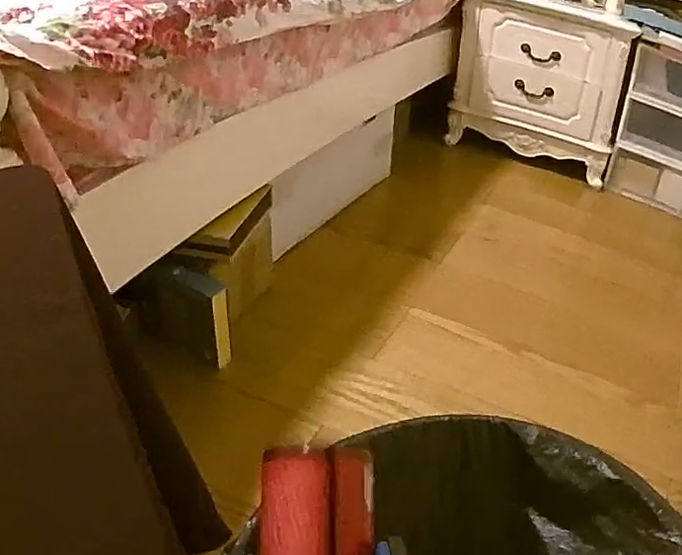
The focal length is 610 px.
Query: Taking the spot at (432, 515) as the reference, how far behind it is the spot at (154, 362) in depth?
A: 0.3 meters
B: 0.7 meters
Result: B
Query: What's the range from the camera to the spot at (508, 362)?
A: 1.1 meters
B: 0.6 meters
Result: A
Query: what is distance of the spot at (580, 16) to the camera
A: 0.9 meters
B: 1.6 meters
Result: B
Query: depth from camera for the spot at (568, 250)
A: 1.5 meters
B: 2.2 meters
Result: A
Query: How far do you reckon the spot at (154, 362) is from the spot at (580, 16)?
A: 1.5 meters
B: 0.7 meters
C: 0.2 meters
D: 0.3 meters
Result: A
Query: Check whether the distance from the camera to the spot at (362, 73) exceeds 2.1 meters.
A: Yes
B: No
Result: B
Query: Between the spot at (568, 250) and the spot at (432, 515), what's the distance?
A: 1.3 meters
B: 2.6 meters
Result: A
